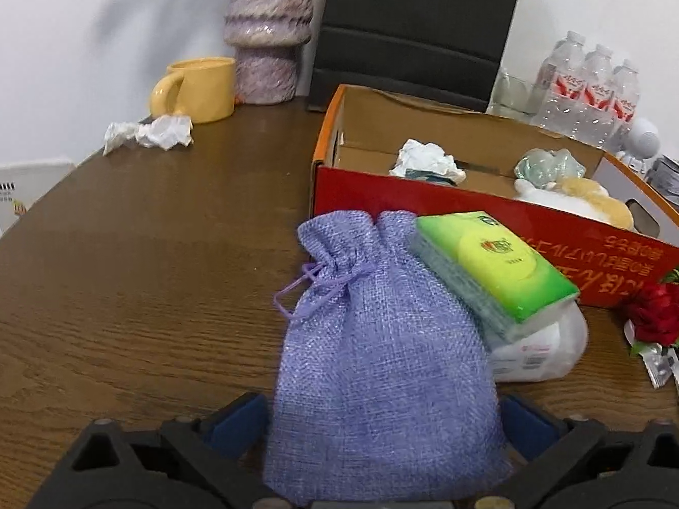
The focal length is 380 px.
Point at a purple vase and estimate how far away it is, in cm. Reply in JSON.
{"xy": [268, 17], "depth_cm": 38.5}
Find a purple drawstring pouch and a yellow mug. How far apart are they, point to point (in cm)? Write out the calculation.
Purple drawstring pouch: at (384, 408), depth ≈ 14.0 cm
Yellow mug: at (197, 88), depth ≈ 37.1 cm
Gap across the image ≈ 37.7 cm
Depth gap = 37.1 − 14.0 = 23.1 cm
Distance = √(gap across the image² + depth gap²) = √(37.7² + 23.1²) = 44.2 cm
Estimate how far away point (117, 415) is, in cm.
13.6
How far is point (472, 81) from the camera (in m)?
0.461
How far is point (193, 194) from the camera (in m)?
0.278
